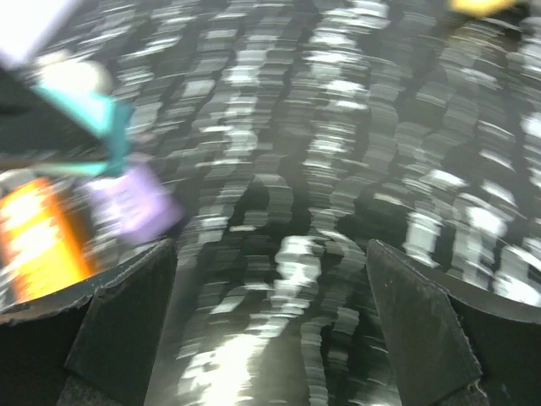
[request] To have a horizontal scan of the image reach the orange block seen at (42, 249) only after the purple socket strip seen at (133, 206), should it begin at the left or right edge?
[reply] Right
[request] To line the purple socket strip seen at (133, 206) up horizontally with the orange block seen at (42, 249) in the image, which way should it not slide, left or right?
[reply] Right
